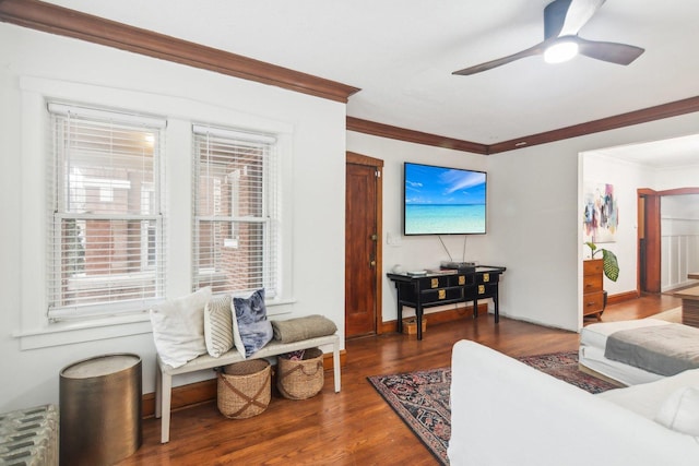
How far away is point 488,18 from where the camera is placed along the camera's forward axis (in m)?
2.11

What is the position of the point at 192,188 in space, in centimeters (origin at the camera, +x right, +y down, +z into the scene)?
(-116, -33, 259)

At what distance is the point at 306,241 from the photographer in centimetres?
302

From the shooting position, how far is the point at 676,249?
287 inches

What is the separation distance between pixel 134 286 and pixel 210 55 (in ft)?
5.65

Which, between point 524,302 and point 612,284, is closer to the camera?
point 524,302

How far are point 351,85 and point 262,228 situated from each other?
1.49 metres

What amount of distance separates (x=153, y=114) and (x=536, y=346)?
4.21m

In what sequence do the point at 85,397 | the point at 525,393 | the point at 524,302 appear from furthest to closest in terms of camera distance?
the point at 524,302, the point at 85,397, the point at 525,393

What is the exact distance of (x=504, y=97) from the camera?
3.38 m

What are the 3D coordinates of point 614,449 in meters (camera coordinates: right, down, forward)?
(0.73, 0.59, 0.96)

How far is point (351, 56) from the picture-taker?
2.60 meters

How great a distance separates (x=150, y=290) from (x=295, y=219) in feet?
3.90

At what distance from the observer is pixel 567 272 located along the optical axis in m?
4.41

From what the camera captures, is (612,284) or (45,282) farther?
(612,284)

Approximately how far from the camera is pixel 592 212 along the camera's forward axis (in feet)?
18.7

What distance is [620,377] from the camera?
2.64m

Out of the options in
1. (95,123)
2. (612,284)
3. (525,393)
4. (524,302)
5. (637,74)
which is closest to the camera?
(525,393)

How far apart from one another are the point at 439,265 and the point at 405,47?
10.0 ft

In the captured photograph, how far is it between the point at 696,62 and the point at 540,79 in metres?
1.08

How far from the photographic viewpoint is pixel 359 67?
2.77 meters

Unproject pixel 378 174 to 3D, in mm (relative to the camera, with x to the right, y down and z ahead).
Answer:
(351, -716, 4250)
